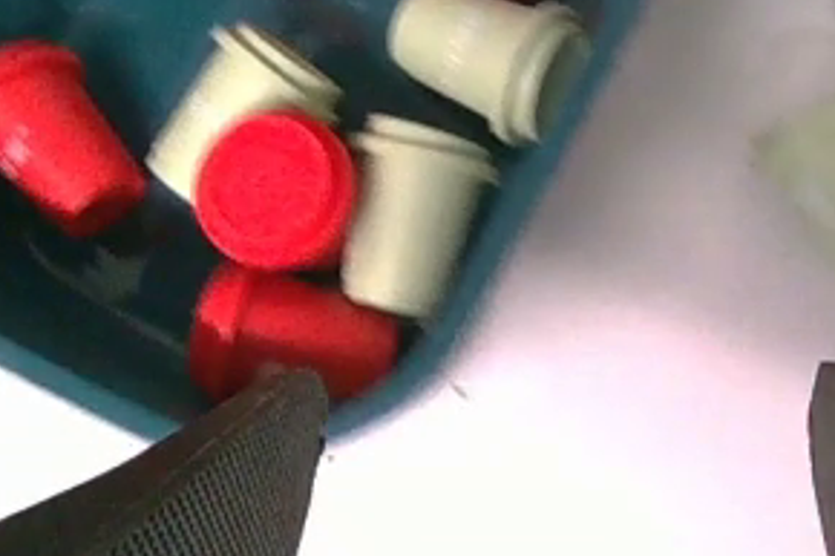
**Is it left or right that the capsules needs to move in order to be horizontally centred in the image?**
right

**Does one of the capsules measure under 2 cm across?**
no

